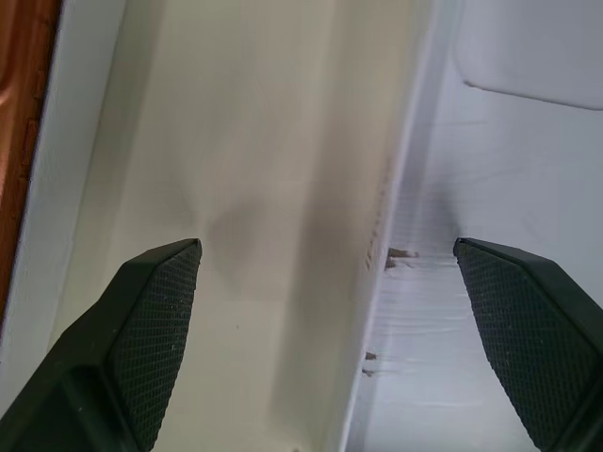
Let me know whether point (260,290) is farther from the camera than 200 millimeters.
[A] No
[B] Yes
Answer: A
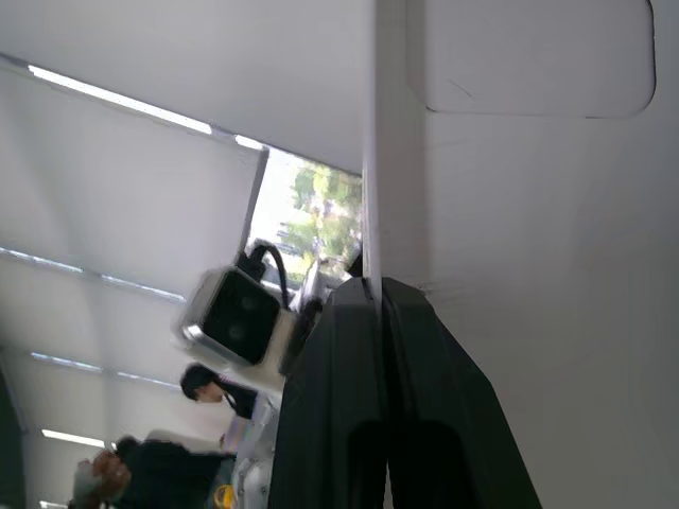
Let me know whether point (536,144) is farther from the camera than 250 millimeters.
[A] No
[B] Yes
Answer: A
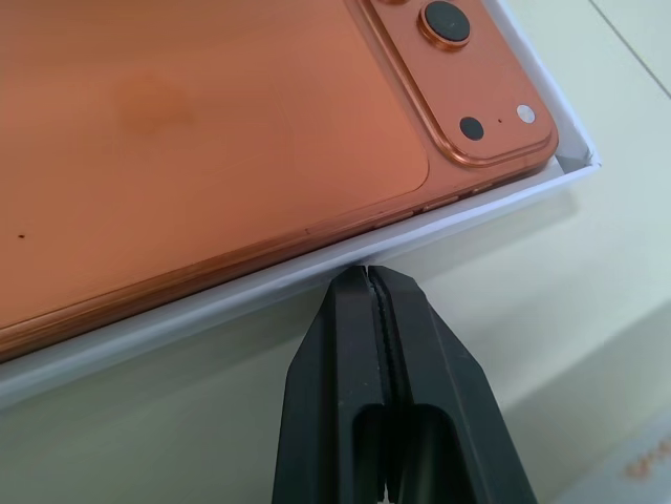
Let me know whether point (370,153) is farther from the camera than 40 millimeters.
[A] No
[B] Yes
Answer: B
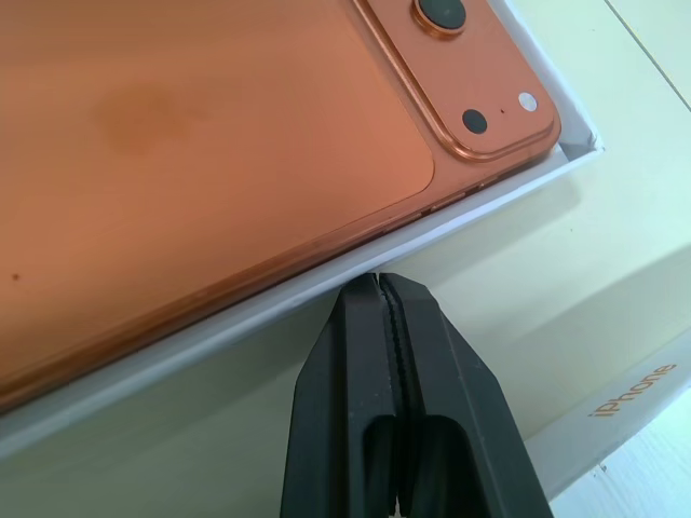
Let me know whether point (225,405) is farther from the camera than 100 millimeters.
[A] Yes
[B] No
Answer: B
